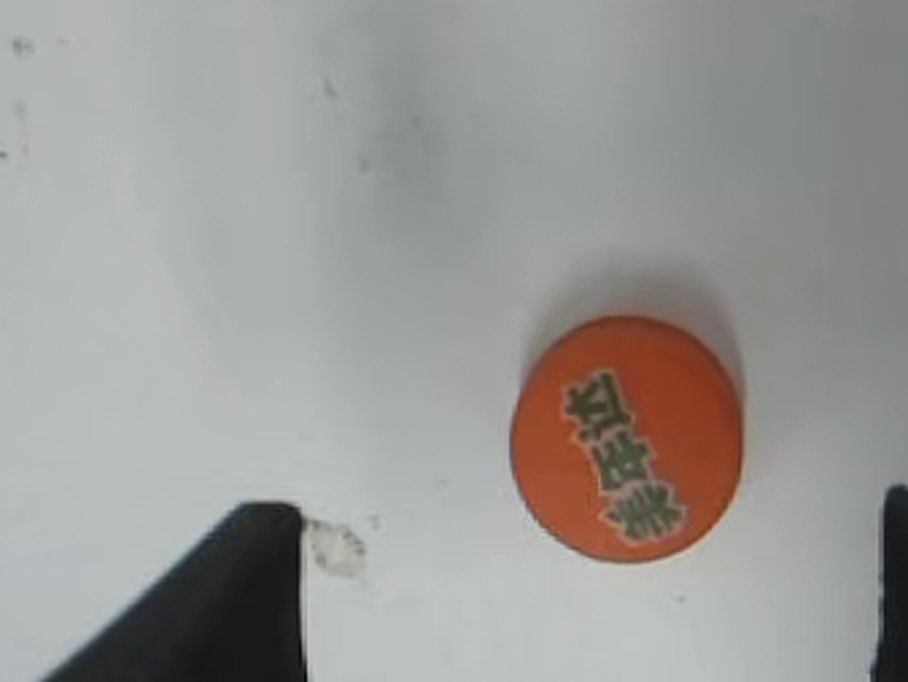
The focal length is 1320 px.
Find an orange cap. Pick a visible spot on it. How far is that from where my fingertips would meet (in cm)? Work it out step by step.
Where the fingertips would meet: at (594, 600), depth ≈ 12.1 cm
Orange cap: at (629, 432), depth ≈ 15.3 cm
Forward = object depth − fingertip depth = 15.3 − 12.1 = 3.2 cm
Right of the fingertips ≈ 0.4 cm
Down from the fingertips ≈ -1.3 cm
Distance = √(forward² + right² + down²) = √(3.2² + 0.4² + (-1.3)²) = 3.5 cm
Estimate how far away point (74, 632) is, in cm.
18.0
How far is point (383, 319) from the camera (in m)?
0.166
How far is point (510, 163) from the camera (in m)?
0.160
